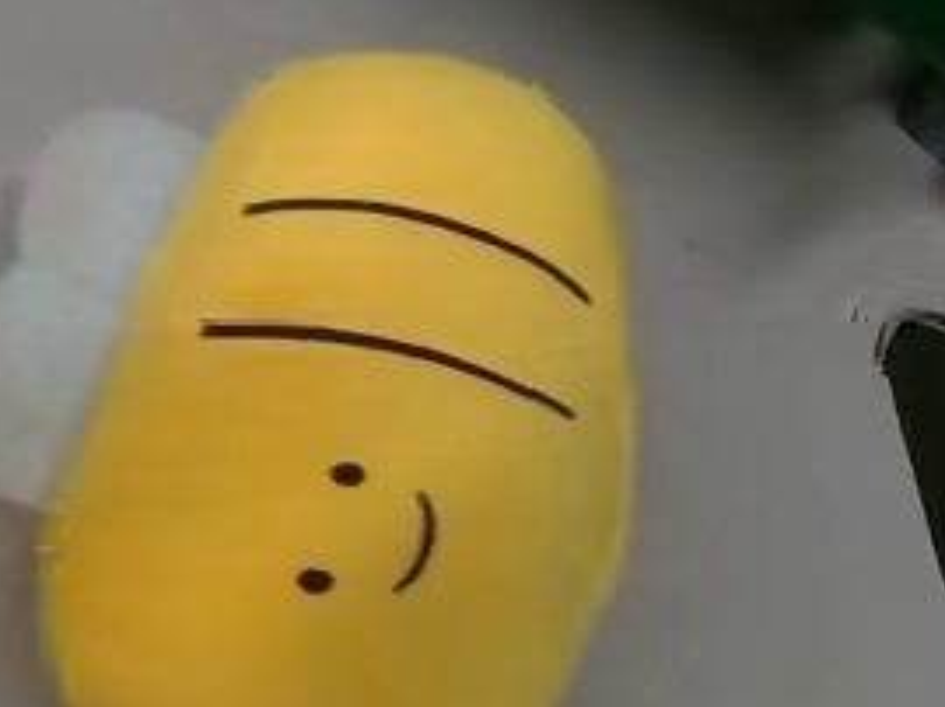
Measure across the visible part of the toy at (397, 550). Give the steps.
True span ≈ 6.8 cm
Endpoints: (42, 582), (624, 531)
Span in pixels = √((624 - 42)² + (582 - 531)²) = 584 px
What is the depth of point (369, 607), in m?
0.142
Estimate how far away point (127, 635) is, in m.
0.143
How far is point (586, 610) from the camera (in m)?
0.159
